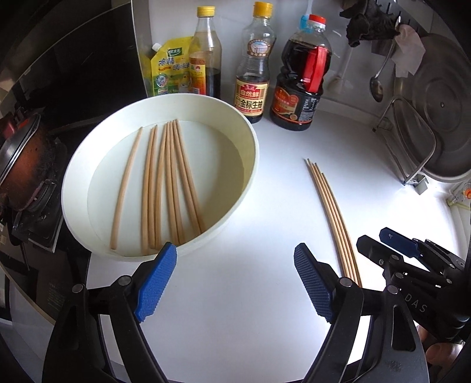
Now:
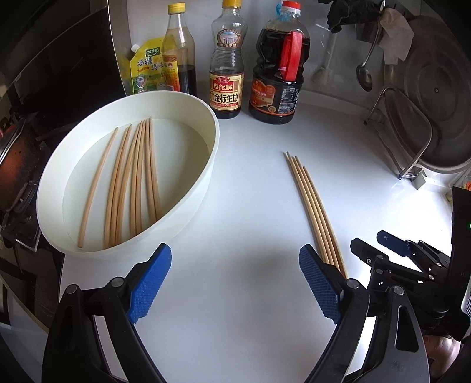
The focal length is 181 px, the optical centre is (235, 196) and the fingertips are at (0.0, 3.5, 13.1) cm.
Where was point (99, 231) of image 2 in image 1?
[135, 233]
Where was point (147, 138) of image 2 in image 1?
[177, 140]
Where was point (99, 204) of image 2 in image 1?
[131, 205]
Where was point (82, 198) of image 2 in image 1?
[112, 198]
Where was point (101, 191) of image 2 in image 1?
[132, 191]
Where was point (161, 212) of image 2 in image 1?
[202, 216]
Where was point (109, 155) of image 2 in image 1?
[137, 156]
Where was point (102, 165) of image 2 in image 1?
[131, 165]
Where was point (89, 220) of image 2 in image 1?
[121, 221]
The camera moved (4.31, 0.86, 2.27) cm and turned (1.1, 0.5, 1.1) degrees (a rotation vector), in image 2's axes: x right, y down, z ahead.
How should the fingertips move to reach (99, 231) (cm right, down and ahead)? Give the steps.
In image 1: (135, 233)
Lens distortion: too large to triangulate
Depth by eye ≈ 17.9 cm
Right of the camera ≈ -17.4 cm
Down from the camera ≈ 4.4 cm
From the fingertips = (right, down, depth) − fingertips = (-17.4, 4.4, 17.9) − (0.0, 3.5, 13.1) = (-17.4, 0.9, 4.8) cm
Is that point where the fingertips would close? no
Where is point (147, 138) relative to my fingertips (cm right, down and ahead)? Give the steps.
In image 1: (177, 140)
Lens distortion: too large to triangulate
Depth by eye ≈ 26.1 cm
Right of the camera ≈ -14.5 cm
Down from the camera ≈ -9.5 cm
From the fingertips = (right, down, depth) − fingertips = (-14.5, -9.5, 26.1) − (0.0, 3.5, 13.1) = (-14.5, -13.0, 13.0) cm
Is that point where the fingertips would close? no
